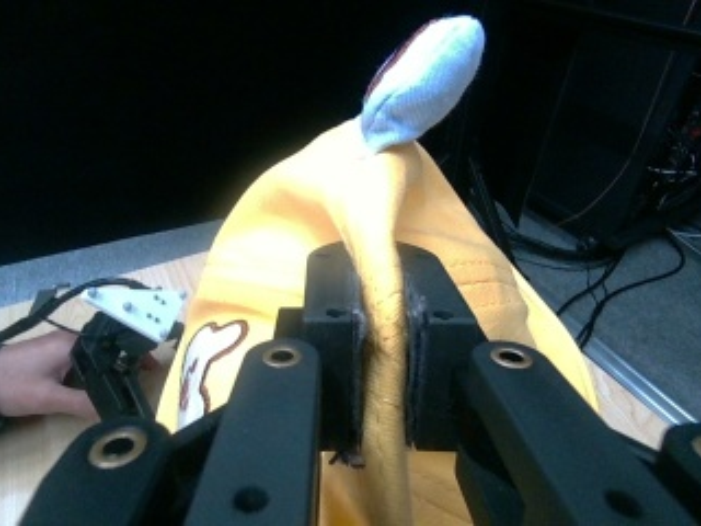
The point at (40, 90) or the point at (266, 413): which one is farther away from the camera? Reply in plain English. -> The point at (40, 90) lies farther out.
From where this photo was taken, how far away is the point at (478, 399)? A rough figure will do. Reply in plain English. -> Somewhere near 7 cm.
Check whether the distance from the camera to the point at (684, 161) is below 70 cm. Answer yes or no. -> no
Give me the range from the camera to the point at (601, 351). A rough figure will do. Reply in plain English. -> Roughly 137 cm.
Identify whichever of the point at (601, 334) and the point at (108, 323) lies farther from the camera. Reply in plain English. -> The point at (601, 334) is further away.
